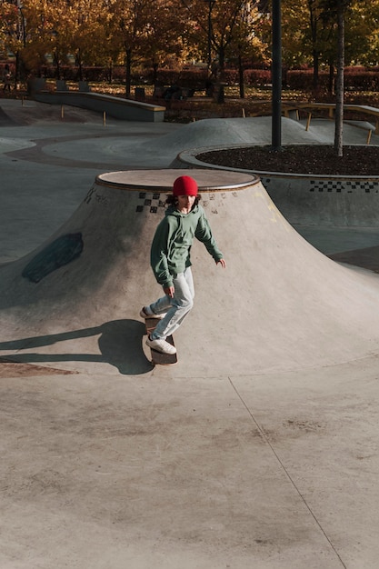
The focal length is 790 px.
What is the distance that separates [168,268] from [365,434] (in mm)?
2320

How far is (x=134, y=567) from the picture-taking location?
4750 millimetres

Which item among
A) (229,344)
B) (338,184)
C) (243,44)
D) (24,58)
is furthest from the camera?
(24,58)

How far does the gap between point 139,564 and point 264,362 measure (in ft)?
12.0

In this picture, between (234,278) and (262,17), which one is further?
(262,17)

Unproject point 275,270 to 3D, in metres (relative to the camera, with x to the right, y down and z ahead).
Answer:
(0.99, -0.16, 9.13)

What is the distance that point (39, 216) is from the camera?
16031mm

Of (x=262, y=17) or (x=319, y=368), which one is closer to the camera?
(x=319, y=368)

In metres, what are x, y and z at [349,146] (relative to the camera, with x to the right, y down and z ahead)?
(4.19, -3.60, 20.75)

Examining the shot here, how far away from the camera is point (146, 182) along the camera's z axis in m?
9.58

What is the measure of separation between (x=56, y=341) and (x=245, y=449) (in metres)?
2.81

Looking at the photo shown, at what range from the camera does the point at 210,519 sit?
530 centimetres

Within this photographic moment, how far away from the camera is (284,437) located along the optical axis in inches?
260

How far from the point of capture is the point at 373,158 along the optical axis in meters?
18.9

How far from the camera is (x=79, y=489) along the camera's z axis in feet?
18.5

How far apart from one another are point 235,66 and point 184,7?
78.4 feet

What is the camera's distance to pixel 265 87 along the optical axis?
67188 millimetres

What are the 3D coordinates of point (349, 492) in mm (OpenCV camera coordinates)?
(1151, 1495, 5707)

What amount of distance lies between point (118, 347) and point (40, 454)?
221cm

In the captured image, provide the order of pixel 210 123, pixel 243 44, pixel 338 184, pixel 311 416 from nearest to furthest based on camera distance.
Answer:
pixel 311 416, pixel 338 184, pixel 210 123, pixel 243 44

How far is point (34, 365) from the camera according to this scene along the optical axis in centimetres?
799

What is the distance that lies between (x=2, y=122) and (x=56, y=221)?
22905 millimetres
